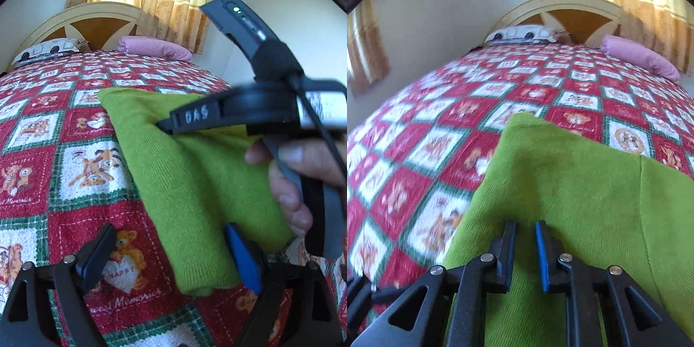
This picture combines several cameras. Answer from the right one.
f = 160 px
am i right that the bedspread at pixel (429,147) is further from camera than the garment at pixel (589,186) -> yes
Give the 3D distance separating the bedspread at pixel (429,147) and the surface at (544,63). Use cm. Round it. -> about 49 cm
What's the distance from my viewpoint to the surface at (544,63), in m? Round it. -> about 0.49 m
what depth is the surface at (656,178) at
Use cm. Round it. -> about 13 cm
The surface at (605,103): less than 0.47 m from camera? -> yes
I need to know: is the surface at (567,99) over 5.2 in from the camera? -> yes
